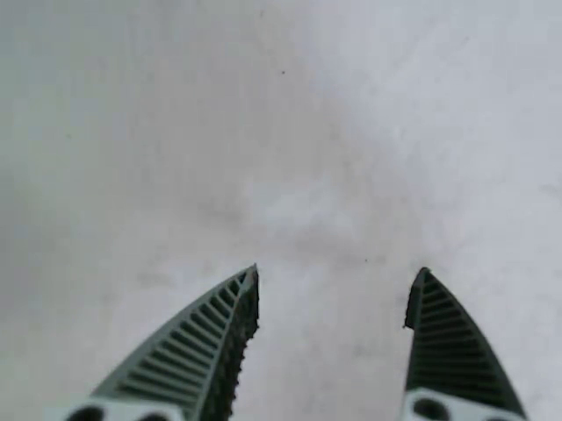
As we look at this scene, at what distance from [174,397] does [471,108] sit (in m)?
0.132

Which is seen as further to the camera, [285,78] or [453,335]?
[285,78]

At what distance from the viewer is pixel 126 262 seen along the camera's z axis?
0.445 feet

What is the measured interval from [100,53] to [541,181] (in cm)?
16.1

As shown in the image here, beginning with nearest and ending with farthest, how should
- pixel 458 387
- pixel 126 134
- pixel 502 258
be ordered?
1. pixel 458 387
2. pixel 126 134
3. pixel 502 258

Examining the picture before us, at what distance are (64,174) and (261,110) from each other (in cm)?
6.7

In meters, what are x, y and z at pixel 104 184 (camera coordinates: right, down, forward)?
(-0.058, -0.009, 0.131)

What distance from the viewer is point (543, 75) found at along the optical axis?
144mm

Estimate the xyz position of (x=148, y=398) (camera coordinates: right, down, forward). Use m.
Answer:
(-0.026, 0.036, 0.077)

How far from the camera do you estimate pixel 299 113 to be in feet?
0.442

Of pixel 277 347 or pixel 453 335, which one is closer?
pixel 453 335

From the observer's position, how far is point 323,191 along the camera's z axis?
0.140m

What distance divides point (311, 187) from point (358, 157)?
0.020 meters

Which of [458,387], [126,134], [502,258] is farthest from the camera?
[502,258]

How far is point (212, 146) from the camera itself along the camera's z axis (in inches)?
5.24

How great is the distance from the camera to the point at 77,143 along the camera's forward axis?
12.8 centimetres

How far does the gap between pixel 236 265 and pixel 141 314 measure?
37 millimetres

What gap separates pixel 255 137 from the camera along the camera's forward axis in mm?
134

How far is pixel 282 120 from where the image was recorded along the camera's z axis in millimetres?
134

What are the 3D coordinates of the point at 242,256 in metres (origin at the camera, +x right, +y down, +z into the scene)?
(-0.013, 0.016, 0.140)

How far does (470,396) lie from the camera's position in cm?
7.8

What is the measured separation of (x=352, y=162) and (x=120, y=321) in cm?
9.8

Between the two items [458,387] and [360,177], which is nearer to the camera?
[458,387]
